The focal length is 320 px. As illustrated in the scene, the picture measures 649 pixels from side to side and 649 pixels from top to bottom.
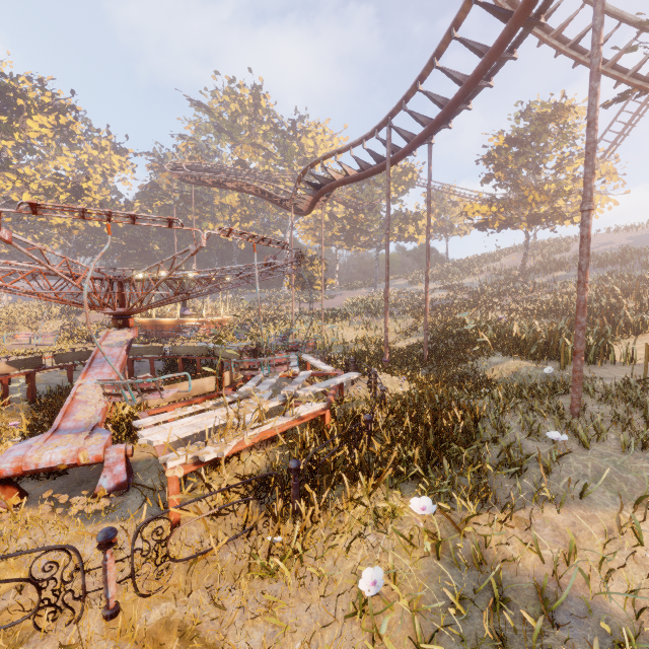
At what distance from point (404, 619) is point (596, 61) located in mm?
8445

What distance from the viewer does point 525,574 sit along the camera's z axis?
3.04 meters

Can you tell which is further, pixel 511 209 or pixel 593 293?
pixel 511 209

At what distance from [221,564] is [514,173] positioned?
121ft

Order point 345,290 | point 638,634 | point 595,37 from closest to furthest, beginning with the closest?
point 638,634
point 595,37
point 345,290

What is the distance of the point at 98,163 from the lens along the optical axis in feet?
207

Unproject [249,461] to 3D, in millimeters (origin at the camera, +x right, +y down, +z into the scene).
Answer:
(-1248, 2301, 5434)

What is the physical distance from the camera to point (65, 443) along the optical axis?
4.64m

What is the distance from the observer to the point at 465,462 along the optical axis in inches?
193

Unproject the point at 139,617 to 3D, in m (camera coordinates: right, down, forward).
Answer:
(-1.67, 2.63, 2.92)

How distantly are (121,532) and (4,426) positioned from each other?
17.5 feet

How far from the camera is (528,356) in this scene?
1104cm

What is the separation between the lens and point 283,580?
10.2ft

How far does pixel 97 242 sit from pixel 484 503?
3363 inches

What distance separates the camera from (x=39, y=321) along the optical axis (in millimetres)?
36000

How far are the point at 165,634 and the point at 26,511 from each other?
305 centimetres

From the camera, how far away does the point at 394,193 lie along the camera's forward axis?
50844 mm

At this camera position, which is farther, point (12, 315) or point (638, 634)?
point (12, 315)

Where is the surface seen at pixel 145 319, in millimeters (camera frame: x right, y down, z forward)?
(-14185, -362, 25719)

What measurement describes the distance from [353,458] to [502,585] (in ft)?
9.11

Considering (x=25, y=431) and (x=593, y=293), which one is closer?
(x=25, y=431)

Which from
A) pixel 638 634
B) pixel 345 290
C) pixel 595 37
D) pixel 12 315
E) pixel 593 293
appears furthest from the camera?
pixel 345 290

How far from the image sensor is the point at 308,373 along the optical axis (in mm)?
8992
